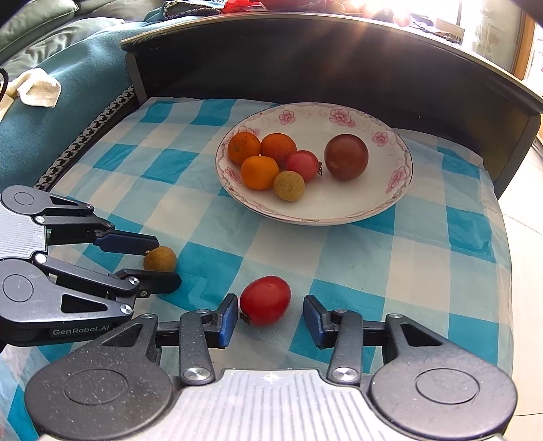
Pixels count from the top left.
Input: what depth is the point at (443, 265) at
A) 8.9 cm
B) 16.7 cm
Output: B
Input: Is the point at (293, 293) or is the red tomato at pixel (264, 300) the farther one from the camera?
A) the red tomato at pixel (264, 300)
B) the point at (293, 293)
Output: B
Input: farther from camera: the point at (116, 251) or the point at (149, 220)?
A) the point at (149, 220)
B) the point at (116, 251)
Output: A
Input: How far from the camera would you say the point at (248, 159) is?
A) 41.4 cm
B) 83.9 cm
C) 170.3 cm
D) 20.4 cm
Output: D
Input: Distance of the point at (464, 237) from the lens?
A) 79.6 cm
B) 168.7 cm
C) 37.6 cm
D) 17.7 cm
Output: D
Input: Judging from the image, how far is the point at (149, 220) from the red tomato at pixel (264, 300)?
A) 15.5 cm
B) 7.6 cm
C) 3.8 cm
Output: A
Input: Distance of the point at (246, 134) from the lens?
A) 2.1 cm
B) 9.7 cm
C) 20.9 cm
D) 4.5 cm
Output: C
